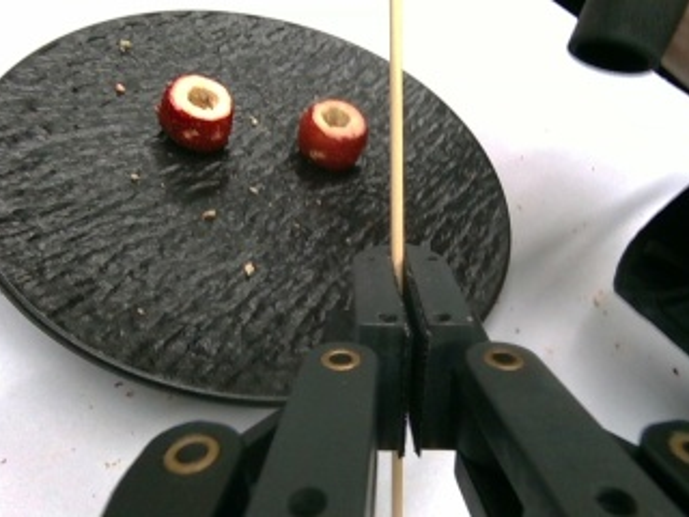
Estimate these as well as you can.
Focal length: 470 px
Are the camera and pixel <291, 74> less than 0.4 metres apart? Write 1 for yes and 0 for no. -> 1
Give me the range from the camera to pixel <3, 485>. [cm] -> 12.1 centimetres.
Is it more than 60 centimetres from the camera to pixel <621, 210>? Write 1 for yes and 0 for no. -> 0
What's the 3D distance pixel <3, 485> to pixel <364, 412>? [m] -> 0.117 metres.
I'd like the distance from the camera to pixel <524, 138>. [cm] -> 29.1 centimetres.
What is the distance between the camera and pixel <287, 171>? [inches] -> 8.1 inches.
